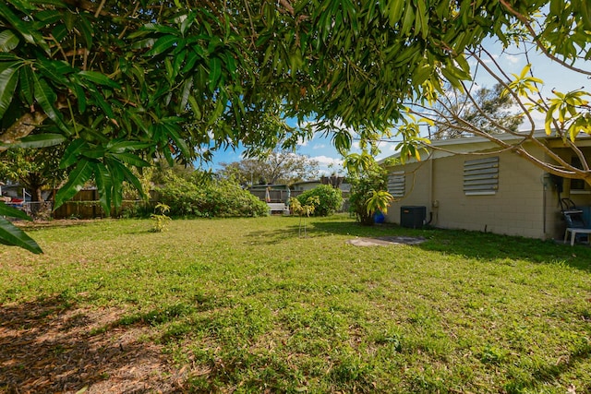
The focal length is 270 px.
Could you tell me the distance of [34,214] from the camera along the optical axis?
41.5 feet

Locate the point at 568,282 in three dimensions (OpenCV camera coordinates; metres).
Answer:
(4.03, 1.27, 4.02)

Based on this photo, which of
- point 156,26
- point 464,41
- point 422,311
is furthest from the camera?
point 422,311

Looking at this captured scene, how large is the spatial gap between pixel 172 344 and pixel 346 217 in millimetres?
13372

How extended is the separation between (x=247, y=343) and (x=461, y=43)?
9.30 ft

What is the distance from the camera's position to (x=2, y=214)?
734 mm

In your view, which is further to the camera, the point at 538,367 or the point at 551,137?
the point at 551,137

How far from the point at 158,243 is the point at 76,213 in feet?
32.1

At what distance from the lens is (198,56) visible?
107 centimetres

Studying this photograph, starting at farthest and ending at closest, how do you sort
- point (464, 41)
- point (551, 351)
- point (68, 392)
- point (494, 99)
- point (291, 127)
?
1. point (494, 99)
2. point (291, 127)
3. point (551, 351)
4. point (68, 392)
5. point (464, 41)

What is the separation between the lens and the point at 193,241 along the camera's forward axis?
779 cm

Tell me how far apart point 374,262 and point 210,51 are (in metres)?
4.91

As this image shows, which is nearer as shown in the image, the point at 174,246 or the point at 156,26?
the point at 156,26

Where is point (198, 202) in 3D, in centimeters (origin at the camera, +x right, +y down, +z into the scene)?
(-549, 31, 1538)

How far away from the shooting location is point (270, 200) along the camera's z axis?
23.1 meters

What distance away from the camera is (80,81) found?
986 mm

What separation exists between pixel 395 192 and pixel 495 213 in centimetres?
394

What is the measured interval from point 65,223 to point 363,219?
12.7 meters

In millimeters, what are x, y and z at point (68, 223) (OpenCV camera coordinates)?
(-9784, 1156, 11766)

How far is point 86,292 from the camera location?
3.98 m

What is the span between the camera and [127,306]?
3467mm

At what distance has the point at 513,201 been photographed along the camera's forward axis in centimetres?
762

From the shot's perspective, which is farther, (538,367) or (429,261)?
(429,261)
